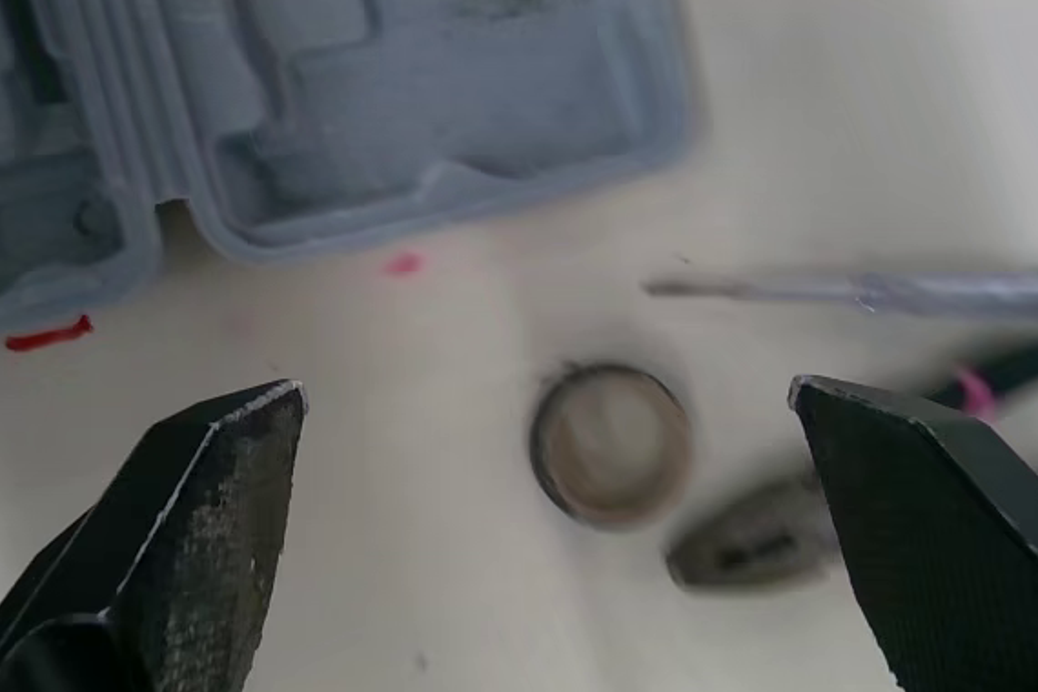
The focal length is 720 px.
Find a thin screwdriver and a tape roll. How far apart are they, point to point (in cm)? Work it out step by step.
Thin screwdriver: pixel (882, 292), depth ≈ 18.9 cm
Tape roll: pixel (610, 443), depth ≈ 17.8 cm
Offset across the image ≈ 8.3 cm
Depth offset = 18.9 − 17.8 = 1.1 cm
Total distance = √(offset across the image² + depth offset²) = √(8.3² + 1.1²) = 8.4 cm
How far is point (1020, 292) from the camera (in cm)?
19.5
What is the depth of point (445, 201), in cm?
15.7
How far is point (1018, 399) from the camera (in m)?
0.192
